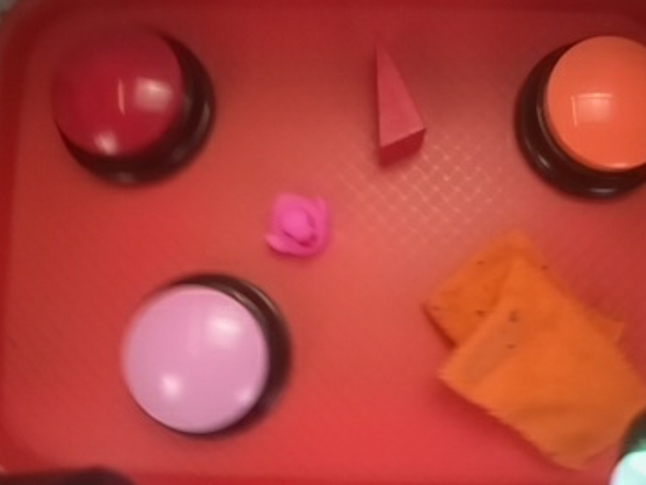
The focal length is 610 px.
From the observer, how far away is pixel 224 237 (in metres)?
0.341

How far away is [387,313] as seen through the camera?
12.79 inches

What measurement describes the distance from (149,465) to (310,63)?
24.2cm

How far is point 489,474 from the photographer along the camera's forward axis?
0.308 m

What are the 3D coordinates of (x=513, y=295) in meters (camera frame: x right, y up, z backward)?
(0.091, -0.025, -0.284)

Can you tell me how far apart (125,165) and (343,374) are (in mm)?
163

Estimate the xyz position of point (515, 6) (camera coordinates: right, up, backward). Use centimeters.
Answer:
(10.8, 13.5, -34.0)

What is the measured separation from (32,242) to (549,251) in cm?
29.3

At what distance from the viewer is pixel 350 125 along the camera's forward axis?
342 millimetres

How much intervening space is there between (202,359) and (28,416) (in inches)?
4.87

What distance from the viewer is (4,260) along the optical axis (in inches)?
14.13

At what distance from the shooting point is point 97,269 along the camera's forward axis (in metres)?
0.350

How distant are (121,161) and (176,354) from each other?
110mm

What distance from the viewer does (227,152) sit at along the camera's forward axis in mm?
348

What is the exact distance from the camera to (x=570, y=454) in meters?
0.289

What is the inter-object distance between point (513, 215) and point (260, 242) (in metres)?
0.140

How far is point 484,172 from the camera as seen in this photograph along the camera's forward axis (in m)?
0.331

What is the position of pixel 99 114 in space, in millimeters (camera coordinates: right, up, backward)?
(-117, 67, -329)
